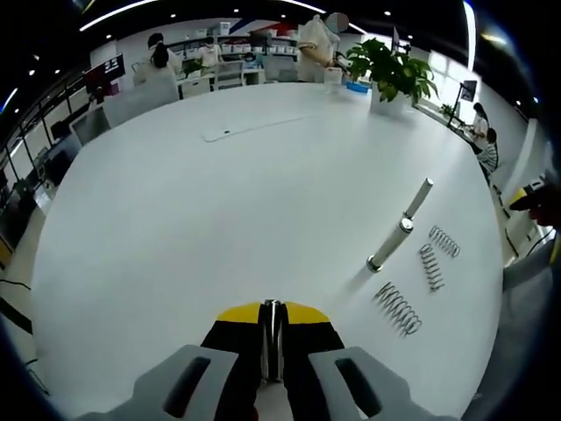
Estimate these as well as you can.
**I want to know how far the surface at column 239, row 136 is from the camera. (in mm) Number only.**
320

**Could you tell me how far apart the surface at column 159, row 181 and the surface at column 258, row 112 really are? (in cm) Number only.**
32.1

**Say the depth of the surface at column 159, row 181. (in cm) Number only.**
23.0

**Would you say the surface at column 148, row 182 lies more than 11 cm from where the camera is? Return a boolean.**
True

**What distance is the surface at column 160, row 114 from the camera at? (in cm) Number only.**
51.0

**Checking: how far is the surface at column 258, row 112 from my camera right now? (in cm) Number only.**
42.6

